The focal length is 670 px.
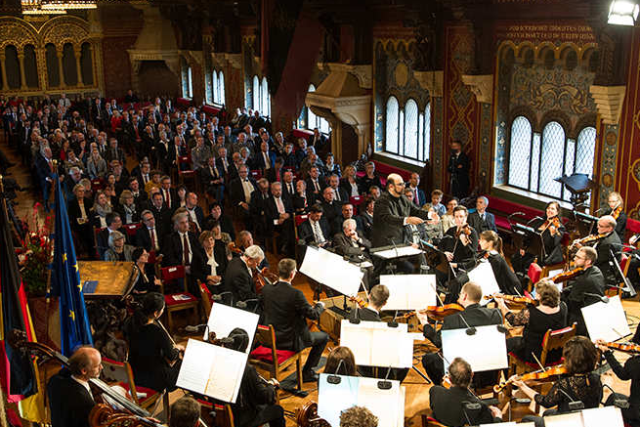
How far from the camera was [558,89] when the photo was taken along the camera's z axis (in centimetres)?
964

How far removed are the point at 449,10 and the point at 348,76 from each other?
3284 mm

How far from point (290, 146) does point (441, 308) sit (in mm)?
7963

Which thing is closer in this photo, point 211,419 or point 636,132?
point 211,419

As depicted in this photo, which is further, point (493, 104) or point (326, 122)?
point (326, 122)

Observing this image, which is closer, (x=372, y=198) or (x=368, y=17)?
(x=372, y=198)

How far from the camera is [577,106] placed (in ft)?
30.8

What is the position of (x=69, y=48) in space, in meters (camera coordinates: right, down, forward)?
(-9.26, -6.11, 24.77)

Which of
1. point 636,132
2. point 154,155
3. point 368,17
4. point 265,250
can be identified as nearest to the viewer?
point 636,132

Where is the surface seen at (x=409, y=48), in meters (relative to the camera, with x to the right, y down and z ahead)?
(1.66, -3.04, 12.32)

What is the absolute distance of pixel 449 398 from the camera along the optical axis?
436cm

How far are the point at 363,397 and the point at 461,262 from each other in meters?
3.68

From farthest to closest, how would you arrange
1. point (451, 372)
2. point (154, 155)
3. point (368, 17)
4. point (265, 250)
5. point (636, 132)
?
point (154, 155) > point (368, 17) > point (265, 250) > point (636, 132) > point (451, 372)

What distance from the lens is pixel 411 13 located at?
11.1 m

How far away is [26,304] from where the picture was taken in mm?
5485

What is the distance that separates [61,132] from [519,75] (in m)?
9.24

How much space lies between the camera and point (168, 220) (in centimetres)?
870

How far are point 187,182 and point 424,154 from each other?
5.31 meters

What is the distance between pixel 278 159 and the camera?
39.3 ft

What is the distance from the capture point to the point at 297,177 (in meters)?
11.6

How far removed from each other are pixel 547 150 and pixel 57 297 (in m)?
7.37

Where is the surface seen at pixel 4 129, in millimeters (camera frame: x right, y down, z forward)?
(-9821, -2615, 20826)

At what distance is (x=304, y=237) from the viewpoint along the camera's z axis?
867 centimetres
